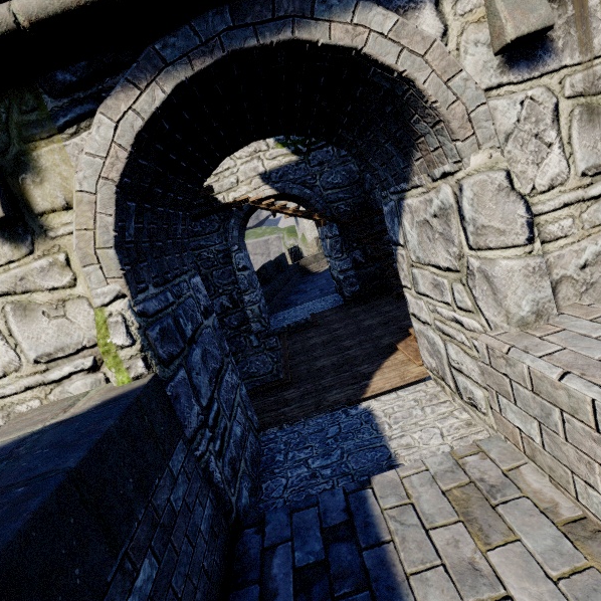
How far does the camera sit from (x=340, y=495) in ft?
9.71

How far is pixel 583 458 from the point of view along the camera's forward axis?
2039mm

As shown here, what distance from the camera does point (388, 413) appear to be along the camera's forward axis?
4.63m

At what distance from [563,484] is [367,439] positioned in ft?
7.28

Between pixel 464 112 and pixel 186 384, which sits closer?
pixel 464 112

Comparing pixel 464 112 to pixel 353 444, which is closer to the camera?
pixel 464 112

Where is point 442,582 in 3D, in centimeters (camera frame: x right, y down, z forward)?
(91, 180, 206)

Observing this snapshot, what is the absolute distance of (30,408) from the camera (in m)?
2.67

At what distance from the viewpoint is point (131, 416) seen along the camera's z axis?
2.04 metres

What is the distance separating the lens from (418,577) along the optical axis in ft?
6.99

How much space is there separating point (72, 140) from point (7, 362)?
185 cm

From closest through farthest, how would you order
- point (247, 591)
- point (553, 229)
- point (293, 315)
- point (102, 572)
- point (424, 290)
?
1. point (102, 572)
2. point (247, 591)
3. point (553, 229)
4. point (424, 290)
5. point (293, 315)

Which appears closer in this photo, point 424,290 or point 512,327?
point 512,327

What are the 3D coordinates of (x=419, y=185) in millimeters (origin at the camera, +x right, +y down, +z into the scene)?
(1217, -1176, 3329)

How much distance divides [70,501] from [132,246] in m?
1.90

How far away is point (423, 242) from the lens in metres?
3.68

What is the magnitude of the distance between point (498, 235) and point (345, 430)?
324 cm

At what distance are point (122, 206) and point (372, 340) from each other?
592 cm

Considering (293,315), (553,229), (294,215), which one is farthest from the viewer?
(293,315)

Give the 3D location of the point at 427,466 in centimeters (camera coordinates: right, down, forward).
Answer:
(117, 154, 298)

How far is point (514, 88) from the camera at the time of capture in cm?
247

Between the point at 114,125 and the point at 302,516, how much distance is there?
11.5 feet

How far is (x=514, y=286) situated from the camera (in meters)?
2.58
